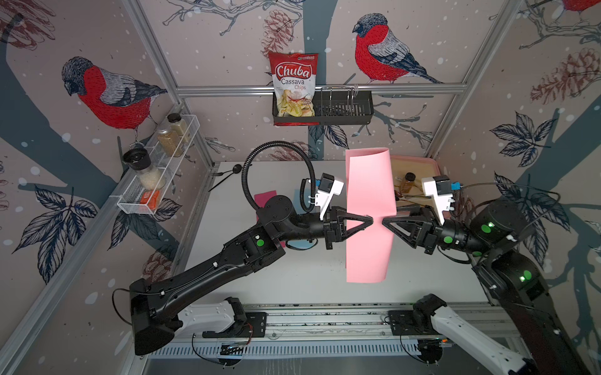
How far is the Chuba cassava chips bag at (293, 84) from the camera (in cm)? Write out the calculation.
Real size ≈ 22.6 cm
Opposite edges: (293, 53), (293, 116)
Size in pixels = 116 − 53 = 63 px
Focal length ≈ 230 px
Depth = focal length × real size / size in pixels = 230 × 22.6 / 63 = 82.5 cm
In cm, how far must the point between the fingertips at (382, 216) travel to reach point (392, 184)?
7.9
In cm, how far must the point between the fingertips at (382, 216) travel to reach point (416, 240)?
8.2
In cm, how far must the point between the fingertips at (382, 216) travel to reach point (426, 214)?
8.6
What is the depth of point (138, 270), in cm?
77.3
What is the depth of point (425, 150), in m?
1.237
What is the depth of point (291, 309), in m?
0.783
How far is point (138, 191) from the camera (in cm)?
70.6
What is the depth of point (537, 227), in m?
0.681
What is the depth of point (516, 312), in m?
0.389
